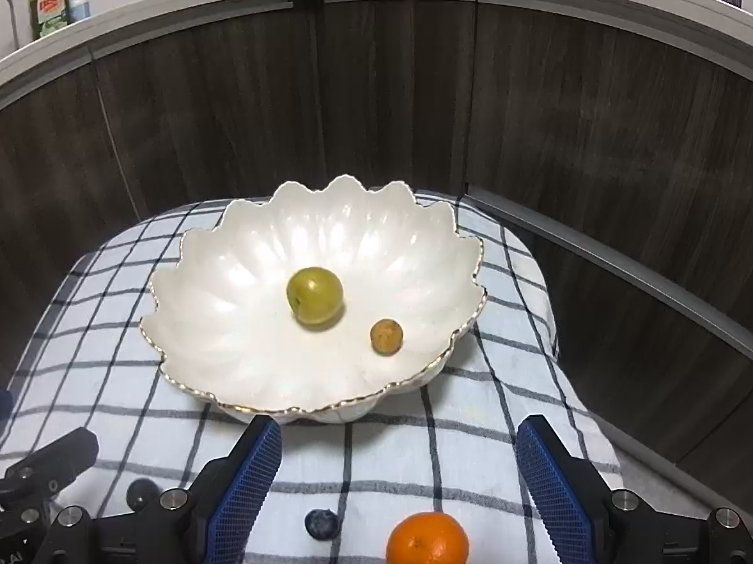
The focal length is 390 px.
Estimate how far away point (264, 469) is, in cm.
10.1
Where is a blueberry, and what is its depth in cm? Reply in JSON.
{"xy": [321, 525], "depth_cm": 21.0}
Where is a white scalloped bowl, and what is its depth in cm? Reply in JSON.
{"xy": [240, 319], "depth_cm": 34.5}
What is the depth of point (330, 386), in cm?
29.2
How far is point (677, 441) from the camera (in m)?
0.572
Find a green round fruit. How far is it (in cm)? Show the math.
Pixel: (315, 295)
Edge pixels: (289, 303), (343, 294)
Apparent size = sqrt((343 - 289)^2 + (303 - 294)^2) = 55 px
Physical size: about 4.7 cm
Distance from the camera = focal length * physical size / apparent size = 390 * 4.7 / 55 = 33.3 cm
